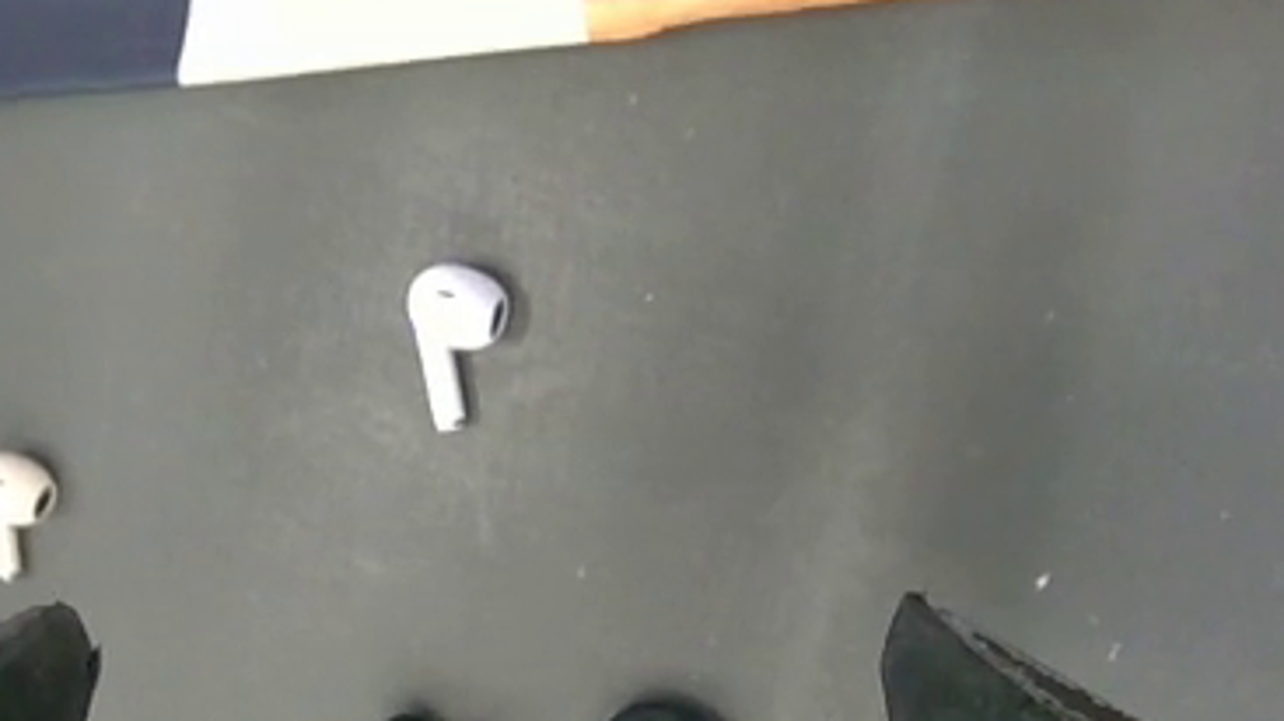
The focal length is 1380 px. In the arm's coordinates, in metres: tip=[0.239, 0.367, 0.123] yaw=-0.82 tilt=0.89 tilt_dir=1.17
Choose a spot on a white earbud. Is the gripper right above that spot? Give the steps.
White earbud: pixel (456, 306)
Going straight down, the gripper lands at: (761, 517)
Error right in the image ≈ -0.054 m
Error up in the image ≈ 0.037 m
Image right, in the arm's axes = (cos(yaw), sin(yaw)) = (cos(-0.82), sin(-0.82)) = (0.682, -0.731)
Image up, in the arm's axes = (-sin(yaw), cos(yaw)) = (0.731, 0.682)
Move = error right × image right + error up × image up = -0.054 × (0.682, -0.731) + 0.037 × (0.731, 0.682) = (-0.010, 0.065) m
Target = tip + move = (0.239, 0.367) + (-0.010, 0.065) = (0.229, 0.432) m
Distance to move = √((-0.010)² + 0.065²) = 0.066 m
Lined up (within 0.02 m)? 0.066 ≥ 0.02, so no
